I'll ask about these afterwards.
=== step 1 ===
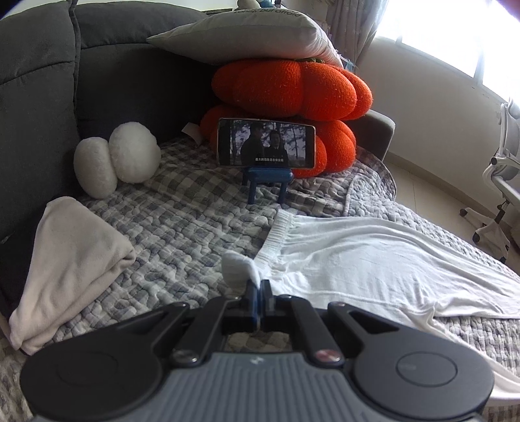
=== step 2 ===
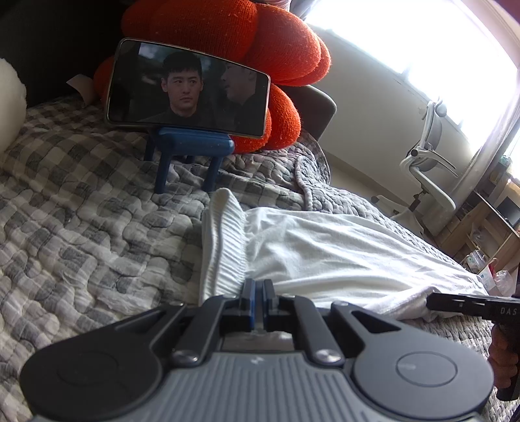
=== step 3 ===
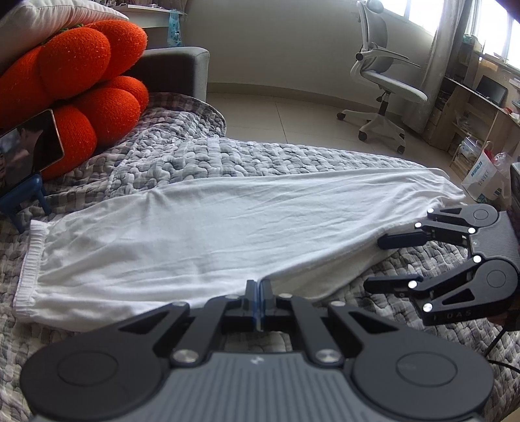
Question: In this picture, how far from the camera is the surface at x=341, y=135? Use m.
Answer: about 1.437 m

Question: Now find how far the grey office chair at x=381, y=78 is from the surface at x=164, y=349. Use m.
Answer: about 1.707 m

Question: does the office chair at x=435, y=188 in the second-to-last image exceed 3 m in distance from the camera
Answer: no

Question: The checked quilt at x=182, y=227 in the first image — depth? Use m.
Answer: about 0.332 m

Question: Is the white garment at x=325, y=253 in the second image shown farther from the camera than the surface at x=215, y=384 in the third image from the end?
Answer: yes

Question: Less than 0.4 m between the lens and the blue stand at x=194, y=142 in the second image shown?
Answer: yes

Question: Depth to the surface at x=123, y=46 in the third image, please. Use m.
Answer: about 0.268 m

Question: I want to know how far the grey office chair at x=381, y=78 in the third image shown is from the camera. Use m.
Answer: about 1.172 m

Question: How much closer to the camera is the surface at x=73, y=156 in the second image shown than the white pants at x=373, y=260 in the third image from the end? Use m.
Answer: 0.133 m

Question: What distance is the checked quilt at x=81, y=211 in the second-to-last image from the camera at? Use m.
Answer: about 0.152 m

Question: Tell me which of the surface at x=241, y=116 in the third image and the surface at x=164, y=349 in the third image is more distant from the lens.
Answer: the surface at x=241, y=116 in the third image

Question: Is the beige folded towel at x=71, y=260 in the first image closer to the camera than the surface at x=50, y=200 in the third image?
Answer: yes

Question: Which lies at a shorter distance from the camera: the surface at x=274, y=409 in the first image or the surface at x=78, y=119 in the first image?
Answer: the surface at x=274, y=409 in the first image

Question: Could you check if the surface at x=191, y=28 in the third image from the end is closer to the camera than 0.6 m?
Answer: yes

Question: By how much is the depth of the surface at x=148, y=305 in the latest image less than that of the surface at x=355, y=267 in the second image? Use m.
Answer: 0.038 m

